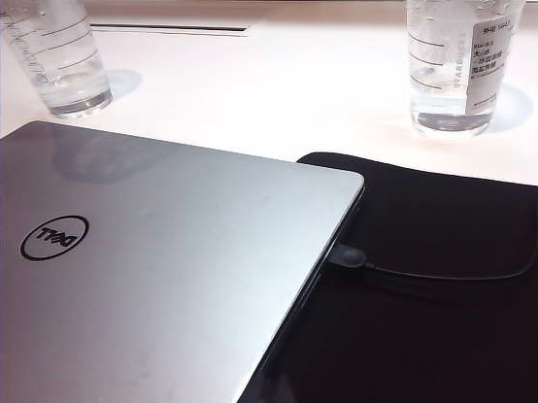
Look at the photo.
Operator: Estimate the actual length of the white label. Answer in centimetres. Tell me briefly.
Robot: In real life, the white label is about 7.1 centimeters long.
